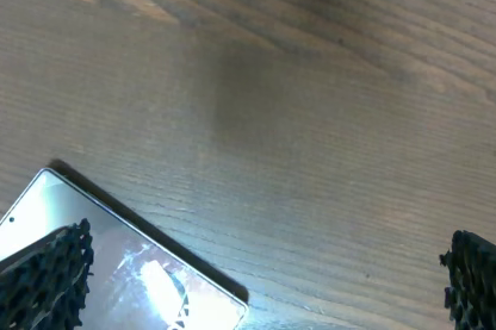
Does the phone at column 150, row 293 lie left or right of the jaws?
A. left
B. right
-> A. left
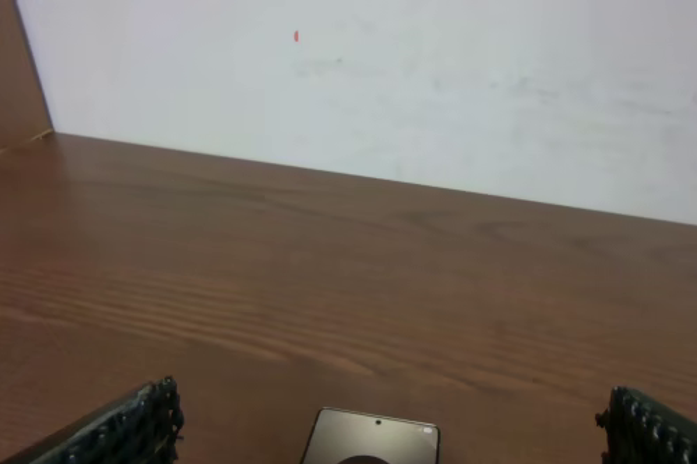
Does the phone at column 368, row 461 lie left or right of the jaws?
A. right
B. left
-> B. left
